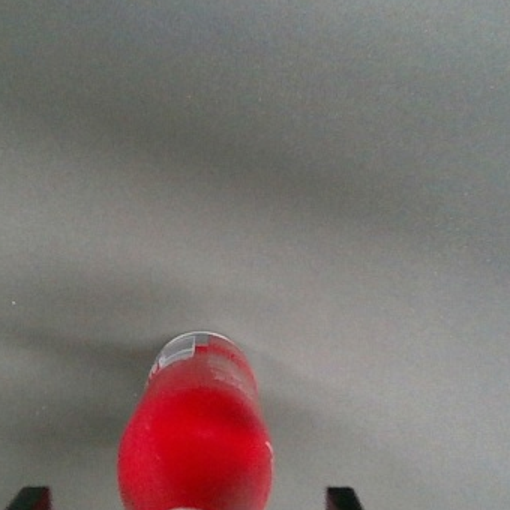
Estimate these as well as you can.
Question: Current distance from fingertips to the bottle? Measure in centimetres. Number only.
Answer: 1.4

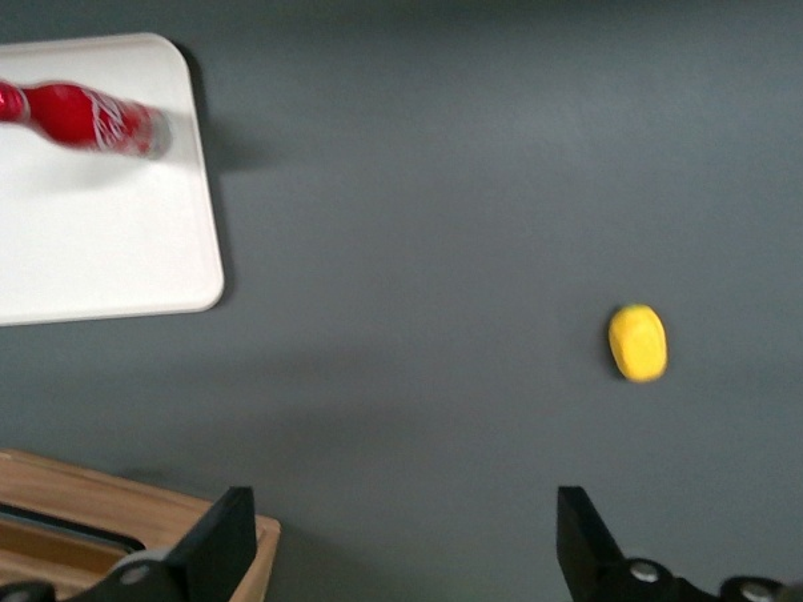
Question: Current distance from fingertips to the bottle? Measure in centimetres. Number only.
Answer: 40.5

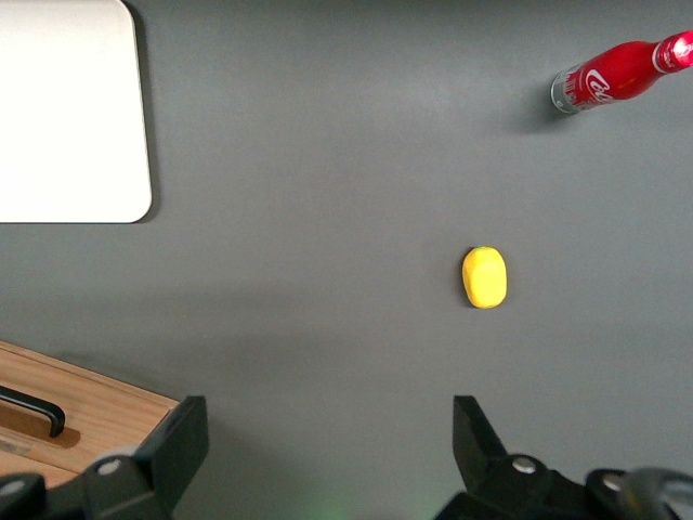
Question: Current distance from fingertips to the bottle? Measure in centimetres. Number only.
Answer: 41.0

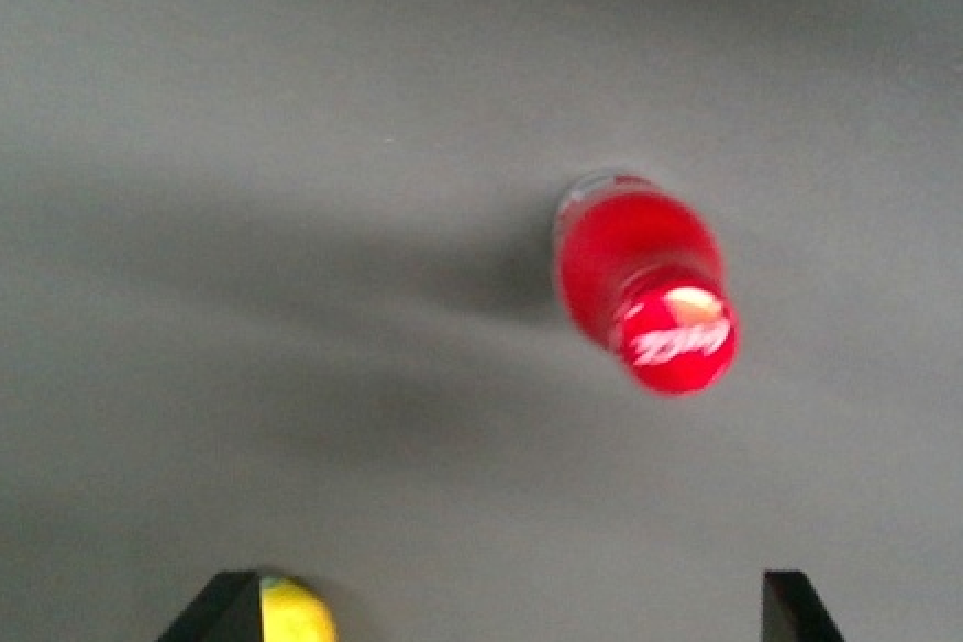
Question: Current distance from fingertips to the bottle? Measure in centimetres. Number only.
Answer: 7.8

